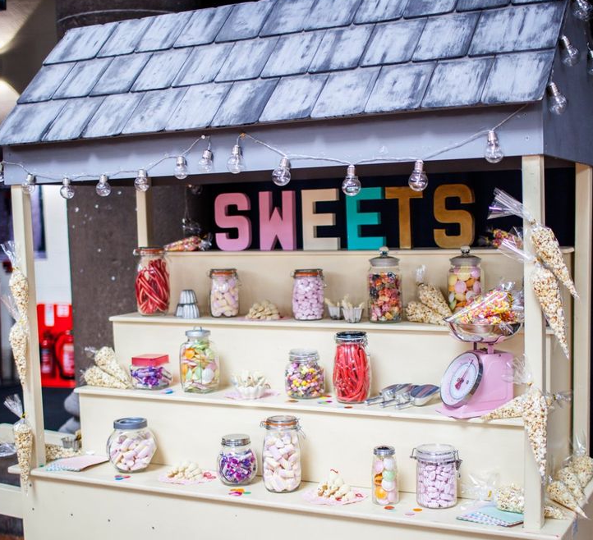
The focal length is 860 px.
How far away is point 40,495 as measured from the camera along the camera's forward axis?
3.48 metres

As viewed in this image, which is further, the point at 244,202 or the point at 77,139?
the point at 244,202

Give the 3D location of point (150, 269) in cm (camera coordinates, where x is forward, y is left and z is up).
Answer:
(364, 62, 0)

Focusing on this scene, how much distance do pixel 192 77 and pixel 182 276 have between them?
3.24ft

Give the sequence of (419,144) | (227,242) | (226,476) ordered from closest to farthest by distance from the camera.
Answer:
(419,144) < (226,476) < (227,242)

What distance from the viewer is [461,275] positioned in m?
3.03

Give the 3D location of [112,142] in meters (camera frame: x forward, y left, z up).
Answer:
(3.13, 0.67, 0.46)

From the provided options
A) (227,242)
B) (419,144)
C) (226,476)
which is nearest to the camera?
(419,144)

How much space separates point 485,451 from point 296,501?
0.66m

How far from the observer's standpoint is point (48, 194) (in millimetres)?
6897

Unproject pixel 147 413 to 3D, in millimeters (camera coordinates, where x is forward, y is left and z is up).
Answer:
(3422, 594, -571)

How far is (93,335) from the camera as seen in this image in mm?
4623

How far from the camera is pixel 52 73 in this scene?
3.49 meters

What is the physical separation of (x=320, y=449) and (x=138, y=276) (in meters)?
1.15

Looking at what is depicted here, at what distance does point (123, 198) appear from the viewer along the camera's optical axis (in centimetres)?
445

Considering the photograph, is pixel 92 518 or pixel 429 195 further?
pixel 429 195

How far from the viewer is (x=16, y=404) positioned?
3623mm

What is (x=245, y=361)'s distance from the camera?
3.41 metres

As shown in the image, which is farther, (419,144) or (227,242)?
(227,242)

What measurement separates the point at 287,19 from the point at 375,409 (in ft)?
4.57

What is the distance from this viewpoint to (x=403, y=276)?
3253mm

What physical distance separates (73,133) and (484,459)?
1852 mm

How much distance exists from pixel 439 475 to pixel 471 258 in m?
0.76
